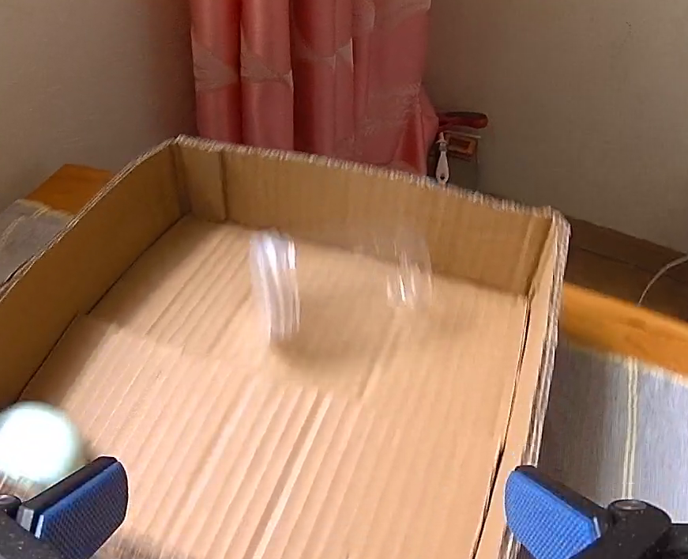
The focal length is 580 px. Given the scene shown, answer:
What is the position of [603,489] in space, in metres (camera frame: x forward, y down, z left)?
(0.268, 0.104, -0.135)

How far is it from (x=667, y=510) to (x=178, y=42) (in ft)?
2.17

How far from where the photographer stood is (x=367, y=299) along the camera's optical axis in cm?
34.7

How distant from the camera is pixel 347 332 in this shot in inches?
12.84

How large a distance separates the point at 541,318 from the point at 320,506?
13.7cm

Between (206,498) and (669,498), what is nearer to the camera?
(206,498)

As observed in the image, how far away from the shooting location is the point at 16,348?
0.880 ft

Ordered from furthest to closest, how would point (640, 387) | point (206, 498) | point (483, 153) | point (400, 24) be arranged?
1. point (483, 153)
2. point (400, 24)
3. point (640, 387)
4. point (206, 498)

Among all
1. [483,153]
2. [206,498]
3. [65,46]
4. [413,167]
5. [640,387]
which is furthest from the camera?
[483,153]

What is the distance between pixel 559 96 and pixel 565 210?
0.28m

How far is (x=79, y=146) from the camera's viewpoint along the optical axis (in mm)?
532

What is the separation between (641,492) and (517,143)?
109.8cm

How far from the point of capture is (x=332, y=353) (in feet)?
1.03

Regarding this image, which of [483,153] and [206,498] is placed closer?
[206,498]

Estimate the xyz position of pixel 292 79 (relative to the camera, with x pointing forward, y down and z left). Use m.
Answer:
(0.631, -0.223, 0.055)

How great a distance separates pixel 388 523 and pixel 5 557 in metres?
0.20

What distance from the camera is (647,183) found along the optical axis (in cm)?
119.6

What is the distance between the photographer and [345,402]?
28.9cm

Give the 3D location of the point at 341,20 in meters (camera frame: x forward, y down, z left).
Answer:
(0.676, -0.319, 0.000)

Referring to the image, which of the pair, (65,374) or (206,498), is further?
(65,374)

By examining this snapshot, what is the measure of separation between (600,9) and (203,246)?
102.1 cm

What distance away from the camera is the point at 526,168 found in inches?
50.79

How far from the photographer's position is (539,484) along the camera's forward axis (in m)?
0.11
